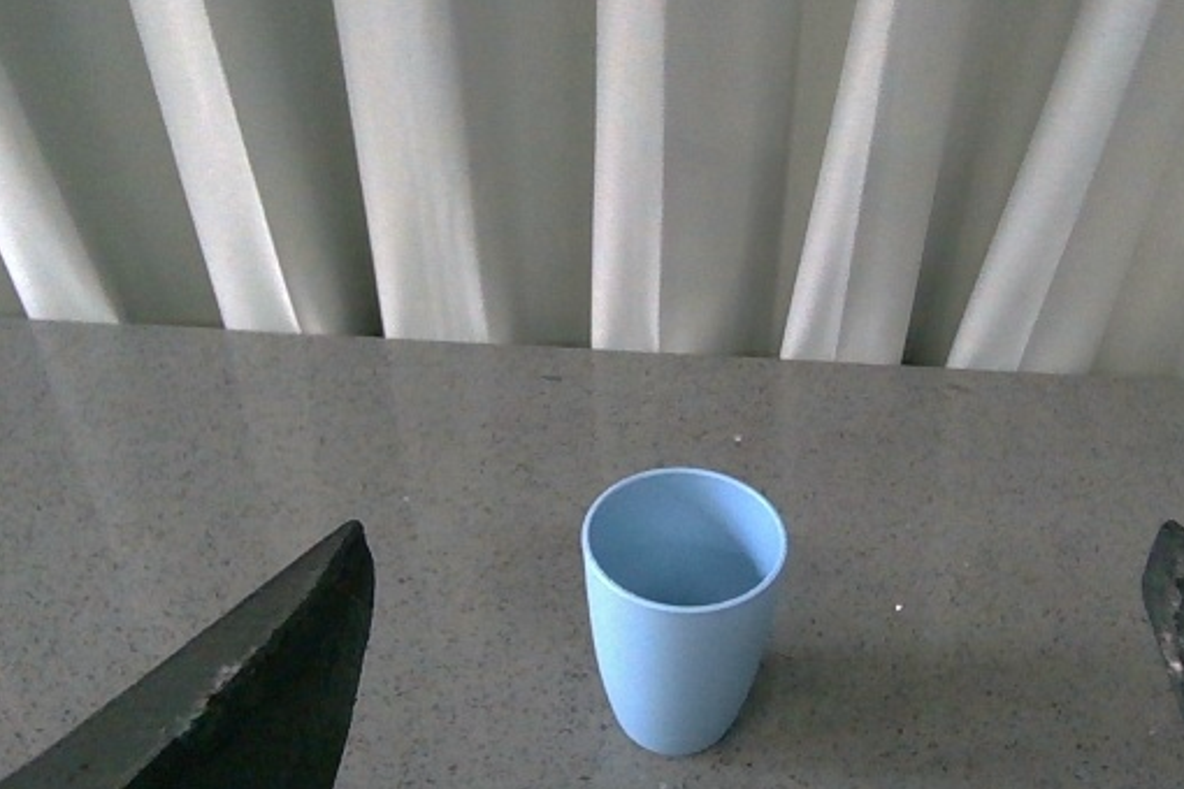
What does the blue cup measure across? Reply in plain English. To fit around the blue cup, the fingers should spread 0.068 m.
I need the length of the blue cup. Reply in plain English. Along its longest axis, the blue cup measures 0.118 m.
